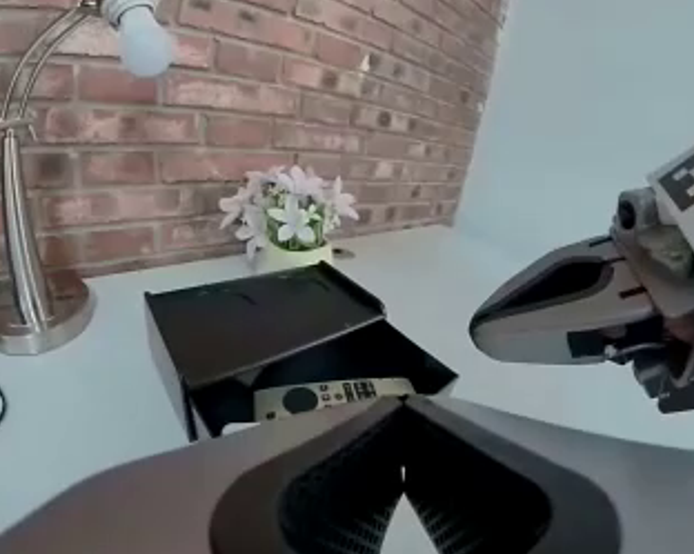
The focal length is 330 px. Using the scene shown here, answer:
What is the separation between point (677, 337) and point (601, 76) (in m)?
0.950

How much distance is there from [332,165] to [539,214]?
2.142ft

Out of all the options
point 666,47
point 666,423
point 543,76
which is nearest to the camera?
point 666,423

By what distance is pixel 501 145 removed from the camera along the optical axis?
3.090ft

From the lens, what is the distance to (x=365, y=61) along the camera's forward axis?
610 millimetres

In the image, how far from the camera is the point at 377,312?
0.418m

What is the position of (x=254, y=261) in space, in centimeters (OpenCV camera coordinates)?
(-16.0, -2.6, 58.3)

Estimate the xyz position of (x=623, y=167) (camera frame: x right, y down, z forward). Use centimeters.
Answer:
(73.7, -28.1, 68.6)

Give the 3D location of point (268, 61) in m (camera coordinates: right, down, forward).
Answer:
(-0.142, -0.357, 0.497)

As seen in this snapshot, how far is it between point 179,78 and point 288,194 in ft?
0.812

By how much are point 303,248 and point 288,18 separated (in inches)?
15.45

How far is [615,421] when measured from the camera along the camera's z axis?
0.381 meters

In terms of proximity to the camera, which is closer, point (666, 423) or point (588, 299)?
point (588, 299)

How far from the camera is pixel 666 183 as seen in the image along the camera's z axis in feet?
0.426

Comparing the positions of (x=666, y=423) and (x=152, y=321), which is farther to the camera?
(x=666, y=423)

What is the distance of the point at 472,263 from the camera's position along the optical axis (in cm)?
81.9

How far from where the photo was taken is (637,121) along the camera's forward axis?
62.6cm

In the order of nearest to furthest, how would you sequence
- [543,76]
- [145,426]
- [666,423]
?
[145,426]
[666,423]
[543,76]

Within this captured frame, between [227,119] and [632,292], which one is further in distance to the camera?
[227,119]

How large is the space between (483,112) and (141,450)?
3.796 ft

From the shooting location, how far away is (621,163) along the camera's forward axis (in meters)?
0.687

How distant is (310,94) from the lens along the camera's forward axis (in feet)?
1.894

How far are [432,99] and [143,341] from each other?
81.8 centimetres
